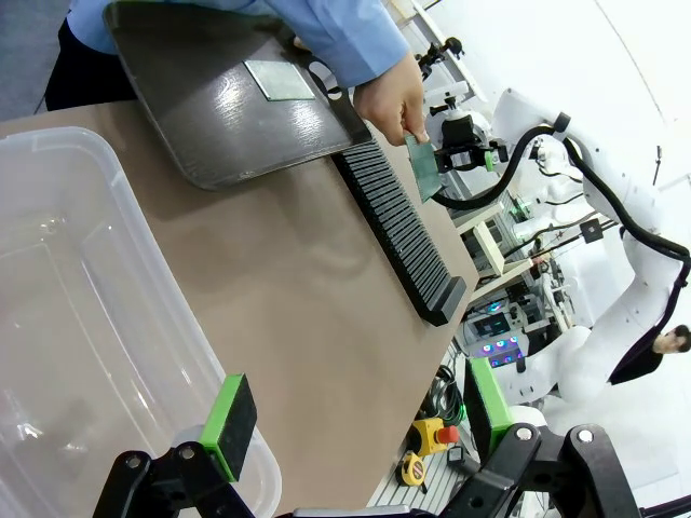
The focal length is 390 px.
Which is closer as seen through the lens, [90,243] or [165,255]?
[90,243]

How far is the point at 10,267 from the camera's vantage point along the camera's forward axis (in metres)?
0.244

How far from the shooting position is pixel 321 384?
1.560 ft

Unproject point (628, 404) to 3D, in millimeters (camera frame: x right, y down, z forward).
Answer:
(1843, 906, 1954)

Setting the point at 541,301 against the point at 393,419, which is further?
the point at 541,301

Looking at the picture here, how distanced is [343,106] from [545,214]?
250.3cm

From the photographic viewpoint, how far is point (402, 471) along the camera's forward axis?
70.1cm

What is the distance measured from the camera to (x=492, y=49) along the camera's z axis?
9.073 feet

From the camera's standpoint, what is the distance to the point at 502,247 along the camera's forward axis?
2.565m

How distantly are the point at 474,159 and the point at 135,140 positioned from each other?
1.708 feet

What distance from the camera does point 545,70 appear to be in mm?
2642

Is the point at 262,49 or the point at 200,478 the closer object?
the point at 200,478

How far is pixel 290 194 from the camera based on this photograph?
57.9cm

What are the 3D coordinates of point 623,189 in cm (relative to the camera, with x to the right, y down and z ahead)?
(47.9, -13.0, 54.6)

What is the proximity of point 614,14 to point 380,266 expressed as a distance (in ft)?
10.976

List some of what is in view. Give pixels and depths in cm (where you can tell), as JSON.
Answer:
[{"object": "clear box", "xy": [76, 313]}, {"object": "black slotted rack", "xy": [400, 227], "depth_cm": 77.5}]

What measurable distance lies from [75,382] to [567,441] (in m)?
0.336

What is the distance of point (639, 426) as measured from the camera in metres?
1.914
